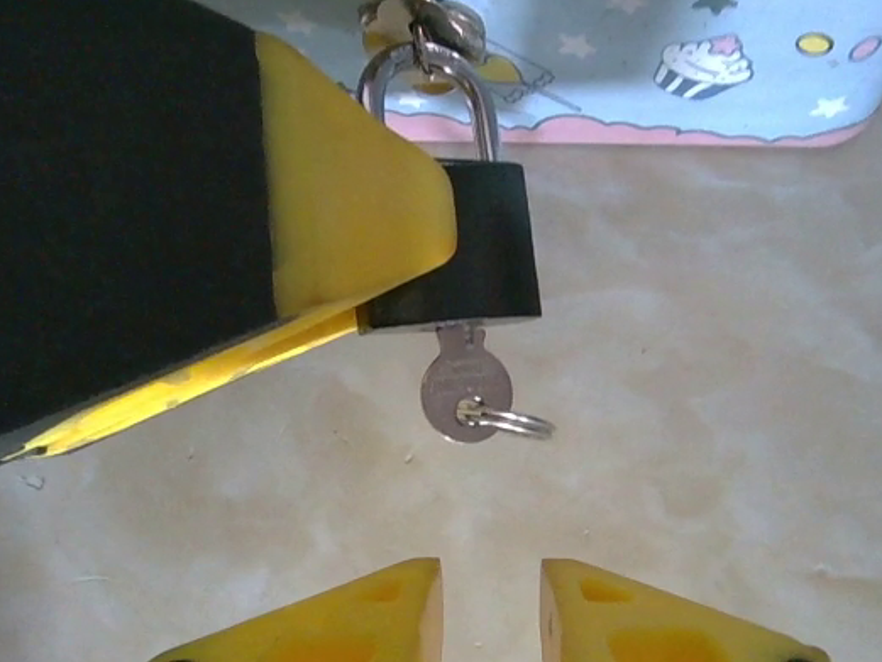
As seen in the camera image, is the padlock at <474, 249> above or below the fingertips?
Above.
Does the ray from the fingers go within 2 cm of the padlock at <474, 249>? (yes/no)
No.
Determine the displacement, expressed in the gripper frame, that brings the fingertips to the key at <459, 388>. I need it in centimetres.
Left by 0.5 cm, up by 1.4 cm, forward by 3.3 cm.
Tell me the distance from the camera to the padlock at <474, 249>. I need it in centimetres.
11.0 cm.
